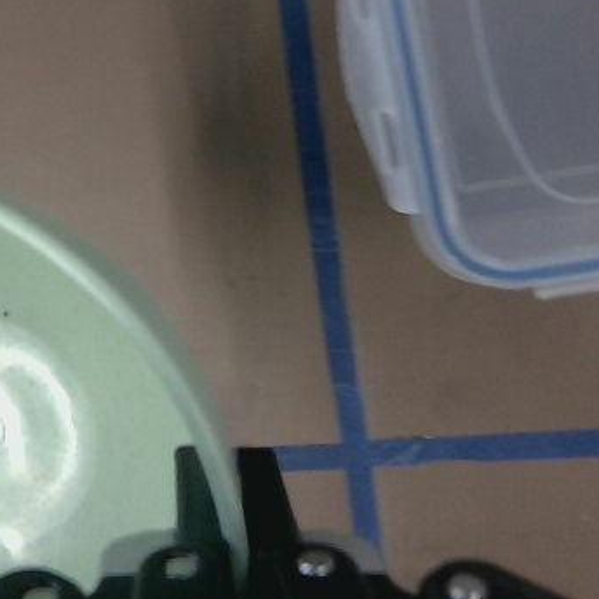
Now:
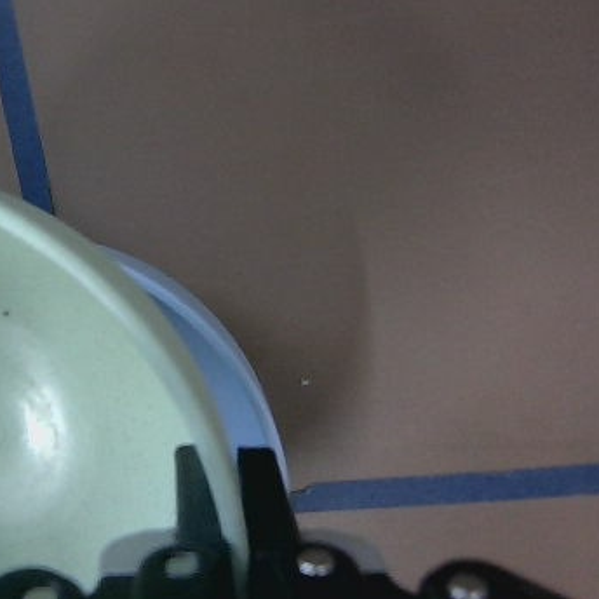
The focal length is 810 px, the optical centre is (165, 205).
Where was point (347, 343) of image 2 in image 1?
out of view
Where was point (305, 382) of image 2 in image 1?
out of view
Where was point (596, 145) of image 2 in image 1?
[106, 216]
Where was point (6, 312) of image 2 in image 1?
moved
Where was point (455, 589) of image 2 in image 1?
on the gripper
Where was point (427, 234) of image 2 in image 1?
hidden
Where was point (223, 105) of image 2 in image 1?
out of view
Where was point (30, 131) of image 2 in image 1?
out of view
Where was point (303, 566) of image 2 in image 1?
on the gripper
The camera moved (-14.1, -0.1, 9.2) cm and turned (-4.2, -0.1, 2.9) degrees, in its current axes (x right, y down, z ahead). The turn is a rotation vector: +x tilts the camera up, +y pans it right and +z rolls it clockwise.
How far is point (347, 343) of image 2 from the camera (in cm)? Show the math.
In image 1: out of view, so can't triangulate
Depth by eye: about 24.7 cm
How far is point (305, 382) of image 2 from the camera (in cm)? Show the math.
In image 1: out of view, so can't triangulate
Depth by eye: about 25.1 cm
